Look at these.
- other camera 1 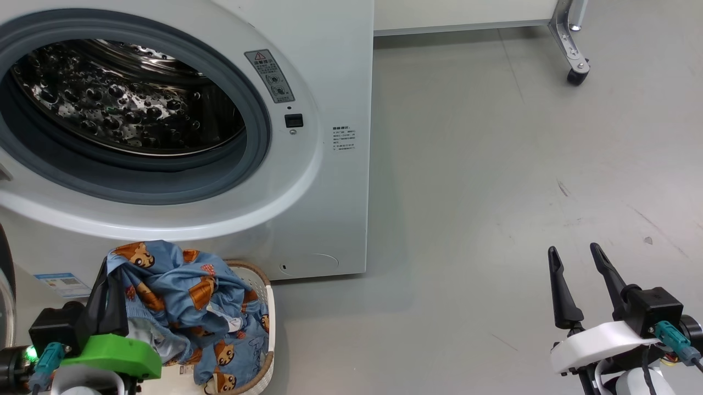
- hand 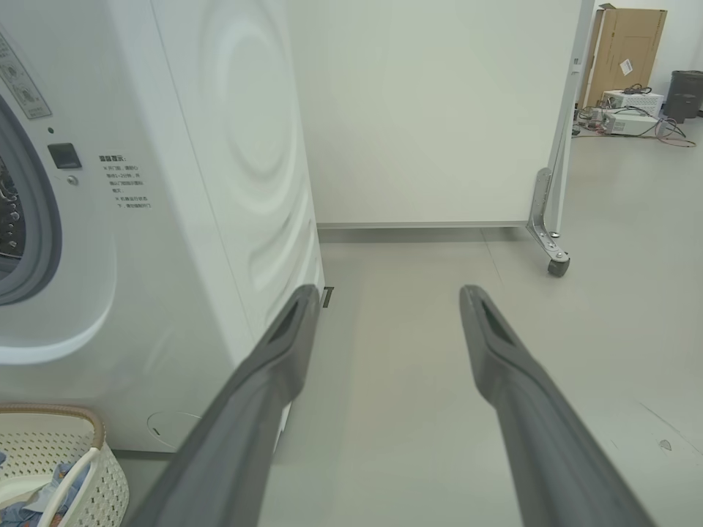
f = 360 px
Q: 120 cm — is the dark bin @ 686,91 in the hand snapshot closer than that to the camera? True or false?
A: False
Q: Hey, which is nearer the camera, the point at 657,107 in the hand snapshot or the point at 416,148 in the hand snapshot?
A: Pretty sure it's the point at 416,148 in the hand snapshot.
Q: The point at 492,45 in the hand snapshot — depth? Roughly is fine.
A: Looks like 85 cm.
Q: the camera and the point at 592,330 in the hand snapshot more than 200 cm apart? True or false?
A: False
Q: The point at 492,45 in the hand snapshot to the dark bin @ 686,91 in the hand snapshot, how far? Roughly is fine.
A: Straight line: 342 cm.
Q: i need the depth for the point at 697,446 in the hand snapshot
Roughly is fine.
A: 49 cm from the camera.
